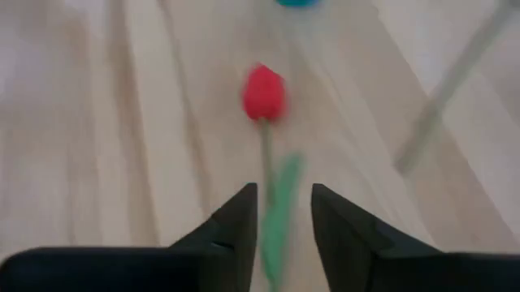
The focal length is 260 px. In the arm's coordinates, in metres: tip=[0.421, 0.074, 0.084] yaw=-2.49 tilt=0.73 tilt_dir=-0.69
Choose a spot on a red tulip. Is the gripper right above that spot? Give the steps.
Red tulip: at (264, 90)
Going straight down, the gripper lands at: (299, 212)
Error right in the picture ≈ -0.020 m
Error up in the picture ≈ 0.087 m
Picture right, in the arm's axes = (cos(yaw), sin(yaw)) = (cos(-2.49), sin(-2.49)) = (-0.795, -0.606)
Picture up, in the arm's axes = (-sin(yaw), cos(yaw)) = (0.606, -0.795)
Move = error right × picture right + error up × picture up = -0.020 × (-0.795, -0.606) + 0.087 × (0.606, -0.795) = (0.069, -0.057) m
Target = tip + move = (0.421, 0.074) + (0.069, -0.057) = (0.490, 0.017) m
Length of the move = √(0.069² + (-0.057)²) = 0.089 m
Lined up (within 0.02 m)? 0.089 ≥ 0.02, so no
